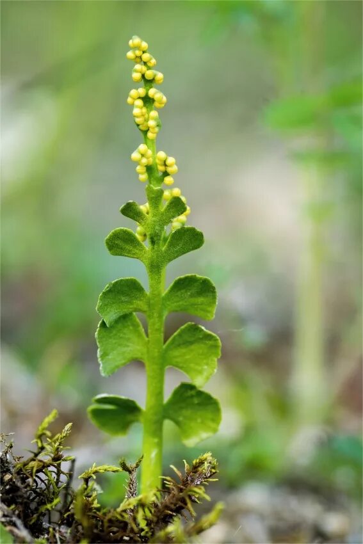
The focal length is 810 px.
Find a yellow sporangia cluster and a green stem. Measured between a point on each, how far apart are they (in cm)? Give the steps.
Yellow sporangia cluster: at (151, 128), depth ≈ 11.9 cm
Green stem: at (154, 338), depth ≈ 12.6 cm
Gap in the image plane ≈ 3.2 cm
Depth gap = 12.6 - 11.9 = 0.7 cm
Total distance = sqrt(gap in the image plane^2 + depth gap^2) = sqrt(3.2^2 + 0.7^2) = 3.3 cm
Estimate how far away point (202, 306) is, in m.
0.12
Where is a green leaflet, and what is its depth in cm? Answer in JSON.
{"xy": [120, 343], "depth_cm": 12.5}
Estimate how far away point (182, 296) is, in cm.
12.4
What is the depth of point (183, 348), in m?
0.13
